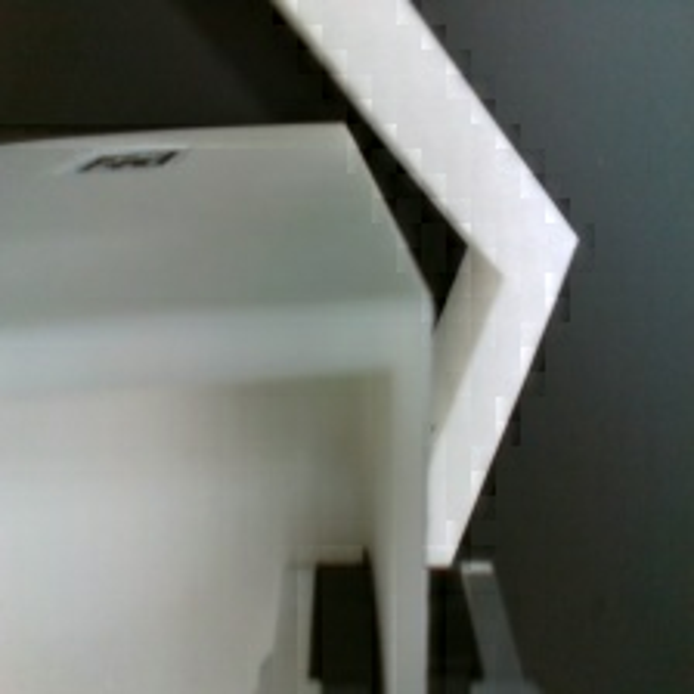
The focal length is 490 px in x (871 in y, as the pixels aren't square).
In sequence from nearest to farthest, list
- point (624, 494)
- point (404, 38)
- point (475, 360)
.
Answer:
point (404, 38)
point (475, 360)
point (624, 494)

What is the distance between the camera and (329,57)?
0.141 m

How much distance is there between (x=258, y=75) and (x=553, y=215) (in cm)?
10.2

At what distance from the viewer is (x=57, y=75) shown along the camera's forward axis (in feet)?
0.509

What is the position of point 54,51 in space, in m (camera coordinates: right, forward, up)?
(-0.093, 0.154, 0.051)

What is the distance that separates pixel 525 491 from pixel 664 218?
3.40 inches

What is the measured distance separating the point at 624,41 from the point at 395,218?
0.097 meters

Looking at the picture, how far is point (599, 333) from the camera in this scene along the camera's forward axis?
0.209 m

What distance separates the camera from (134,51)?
6.22 inches

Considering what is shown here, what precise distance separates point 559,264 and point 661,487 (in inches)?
4.38

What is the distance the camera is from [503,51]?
7.10 inches

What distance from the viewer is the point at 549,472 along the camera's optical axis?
0.708 feet

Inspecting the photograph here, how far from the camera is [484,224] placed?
6.23 inches

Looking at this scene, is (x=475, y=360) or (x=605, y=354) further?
(x=605, y=354)

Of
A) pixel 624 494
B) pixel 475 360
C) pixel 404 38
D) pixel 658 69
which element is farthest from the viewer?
pixel 624 494

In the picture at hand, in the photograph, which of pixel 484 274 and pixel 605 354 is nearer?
pixel 484 274

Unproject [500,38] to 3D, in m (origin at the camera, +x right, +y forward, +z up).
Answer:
(0.054, 0.180, 0.062)

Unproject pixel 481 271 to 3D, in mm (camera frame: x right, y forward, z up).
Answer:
(47, 176, 14)

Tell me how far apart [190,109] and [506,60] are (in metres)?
0.113

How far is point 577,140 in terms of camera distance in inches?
7.56

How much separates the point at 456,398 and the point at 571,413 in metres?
0.075

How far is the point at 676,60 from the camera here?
0.638 feet
